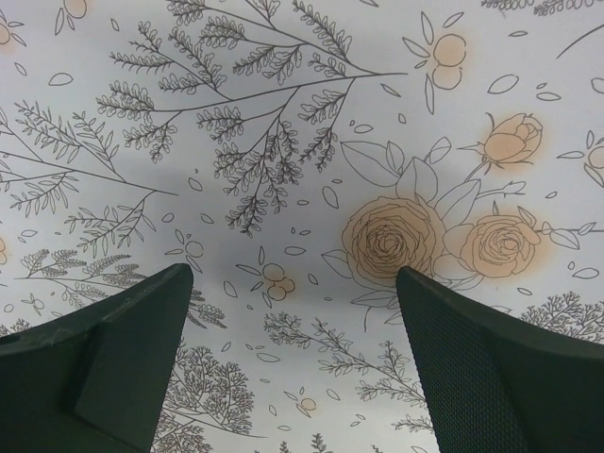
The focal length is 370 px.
[request] How far is it from the spot at pixel (x=374, y=321) over to the spot at pixel (x=275, y=308)?
(1) 0.9 inches
(2) 3.4 inches
(3) 1.7 inches
(4) 0.5 inches
[reply] 3
[request] From the camera, how far is the spot at pixel (x=103, y=98)?
(1) 3.5 inches
(2) 10.0 inches
(3) 5.9 inches
[reply] 3
[request] How much distance separates the camera from the spot at pixel (x=275, y=308)?
(1) 9.9 inches
(2) 2.9 inches
(3) 4.4 inches
(4) 6.6 inches
[reply] 4
[request] Is distance camera to the spot at pixel (x=374, y=321) smaller than 10 inches?
(1) Yes
(2) No
[reply] 1
